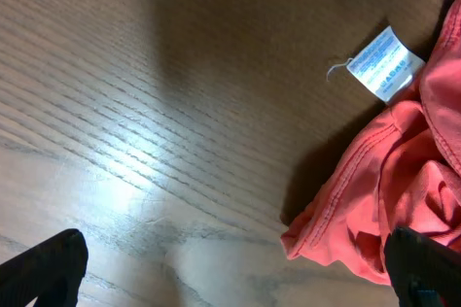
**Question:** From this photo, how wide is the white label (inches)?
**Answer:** About 1.3 inches across.

